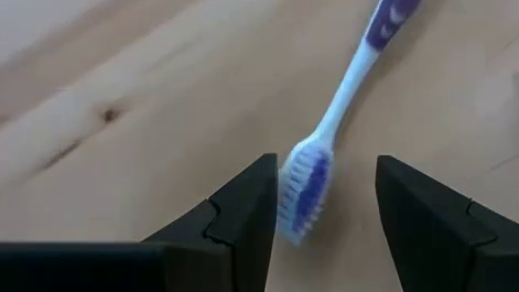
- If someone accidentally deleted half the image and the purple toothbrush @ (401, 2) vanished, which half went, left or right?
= right
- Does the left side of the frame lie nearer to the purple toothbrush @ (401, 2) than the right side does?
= no
